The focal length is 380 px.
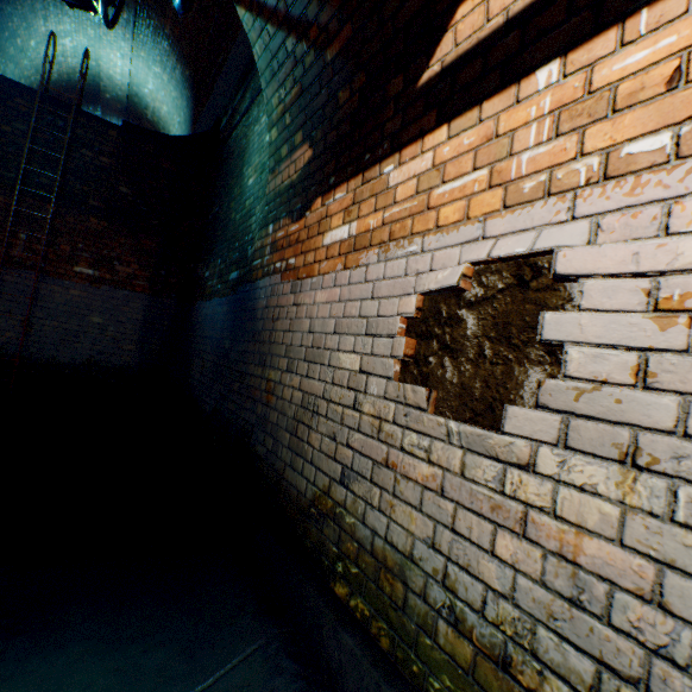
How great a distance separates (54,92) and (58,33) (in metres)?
3.00

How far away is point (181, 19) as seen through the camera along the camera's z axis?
9443 mm

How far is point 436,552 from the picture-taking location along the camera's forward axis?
1316 mm

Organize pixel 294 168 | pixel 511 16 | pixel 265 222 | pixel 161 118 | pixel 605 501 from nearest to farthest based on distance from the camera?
pixel 605 501
pixel 511 16
pixel 294 168
pixel 265 222
pixel 161 118

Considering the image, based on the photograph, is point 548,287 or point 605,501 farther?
point 548,287

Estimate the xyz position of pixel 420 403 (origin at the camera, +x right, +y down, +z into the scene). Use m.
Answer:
(0.28, 0.22, 1.46)

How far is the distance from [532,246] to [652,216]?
11.4 inches

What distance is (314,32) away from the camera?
2.40 metres

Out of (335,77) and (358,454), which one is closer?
(358,454)

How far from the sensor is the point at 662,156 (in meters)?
0.96

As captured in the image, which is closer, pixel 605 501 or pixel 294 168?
pixel 605 501

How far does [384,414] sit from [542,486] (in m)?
0.73

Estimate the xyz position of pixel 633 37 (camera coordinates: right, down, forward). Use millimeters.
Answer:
(774, -831, 1050)

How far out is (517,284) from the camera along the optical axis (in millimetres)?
1230

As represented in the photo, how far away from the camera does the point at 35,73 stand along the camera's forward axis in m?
11.6

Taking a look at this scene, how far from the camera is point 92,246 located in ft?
20.5

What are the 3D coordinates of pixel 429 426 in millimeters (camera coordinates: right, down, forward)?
(313, 303, 1426)

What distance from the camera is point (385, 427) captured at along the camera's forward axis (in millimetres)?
1655

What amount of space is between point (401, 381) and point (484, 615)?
32.9 inches

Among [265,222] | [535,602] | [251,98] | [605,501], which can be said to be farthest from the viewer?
[251,98]

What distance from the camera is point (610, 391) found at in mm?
940

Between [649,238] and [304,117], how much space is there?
2447 mm

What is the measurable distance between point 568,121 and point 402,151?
83 centimetres
